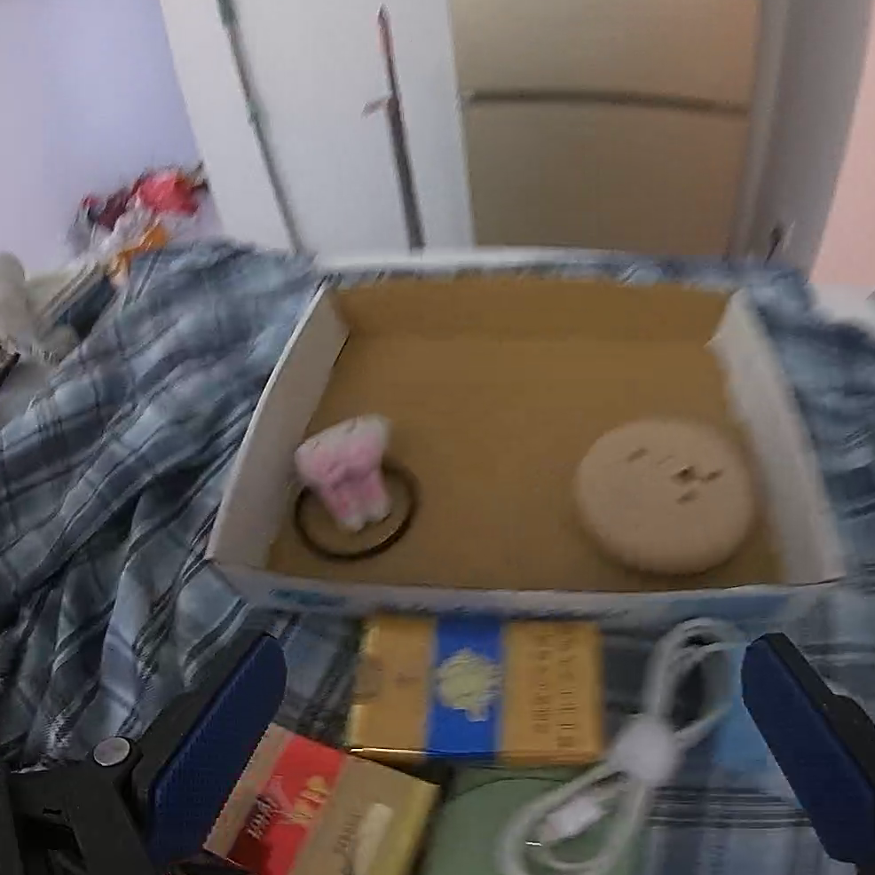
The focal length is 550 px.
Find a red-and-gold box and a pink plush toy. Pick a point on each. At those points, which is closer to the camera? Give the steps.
Red-and-gold box: at (326, 827), depth ≈ 13.9 cm
Pink plush toy: at (348, 472), depth ≈ 23.3 cm
Comparison: 13.9 < 23.3
Answer: red-and-gold box
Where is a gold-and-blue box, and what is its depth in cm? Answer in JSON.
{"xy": [476, 694], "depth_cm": 17.6}
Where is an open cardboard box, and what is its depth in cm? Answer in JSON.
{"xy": [512, 348], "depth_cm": 31.1}
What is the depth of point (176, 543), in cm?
23.9
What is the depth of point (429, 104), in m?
1.225
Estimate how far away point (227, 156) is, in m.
1.336
